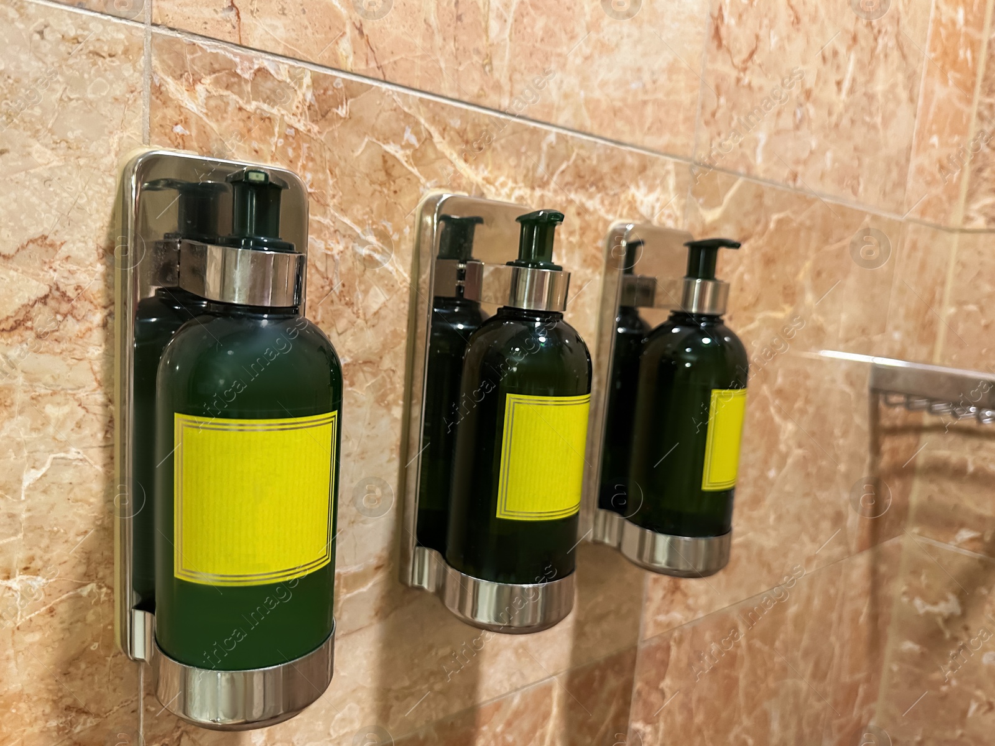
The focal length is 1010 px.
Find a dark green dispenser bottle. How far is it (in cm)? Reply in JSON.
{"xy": [247, 455], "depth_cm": 35.1}
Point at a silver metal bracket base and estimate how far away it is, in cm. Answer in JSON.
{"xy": [243, 689], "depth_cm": 36.4}
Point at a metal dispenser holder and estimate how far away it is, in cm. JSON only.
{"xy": [206, 278], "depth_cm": 36.3}
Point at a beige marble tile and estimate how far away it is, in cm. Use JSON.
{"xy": [807, 388], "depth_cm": 76.5}
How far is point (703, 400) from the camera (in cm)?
52.5
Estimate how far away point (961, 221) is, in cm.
89.1
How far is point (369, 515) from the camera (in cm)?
48.7
